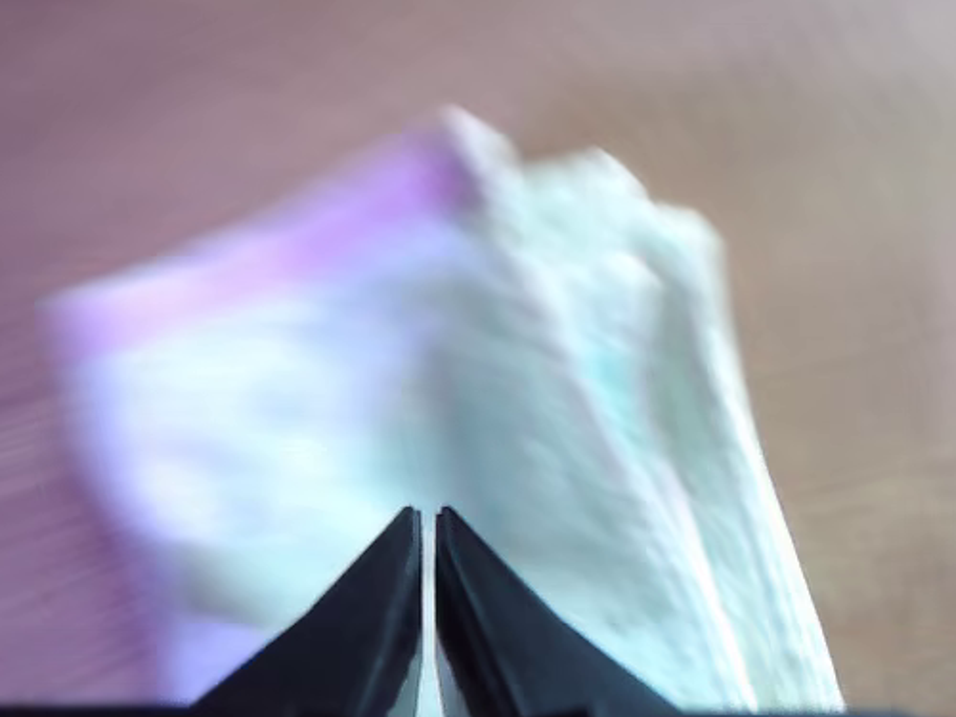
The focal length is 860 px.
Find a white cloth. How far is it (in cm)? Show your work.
Pixel: (318, 368)
Edge pixels: (135, 547), (742, 383)
Span in the image = sqrt((742 - 135)^2 + (547 - 383)^2) = 629 px
Actual span ≈ 13.6 cm
Depth = focal length * actual span / span in the image = 860 * 13.6 / 629 = 18.6 cm
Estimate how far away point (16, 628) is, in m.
0.196
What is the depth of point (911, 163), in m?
0.180
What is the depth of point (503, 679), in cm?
8.3
